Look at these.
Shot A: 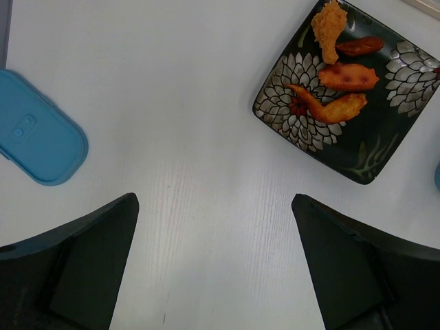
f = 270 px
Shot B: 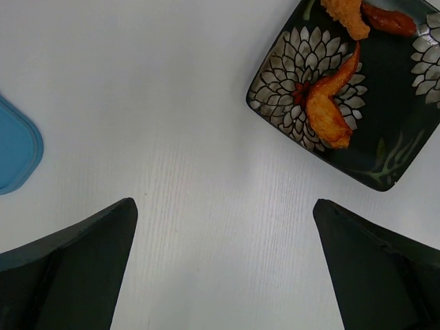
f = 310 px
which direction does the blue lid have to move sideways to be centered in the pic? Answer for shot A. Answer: Right
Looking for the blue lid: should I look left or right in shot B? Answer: Left
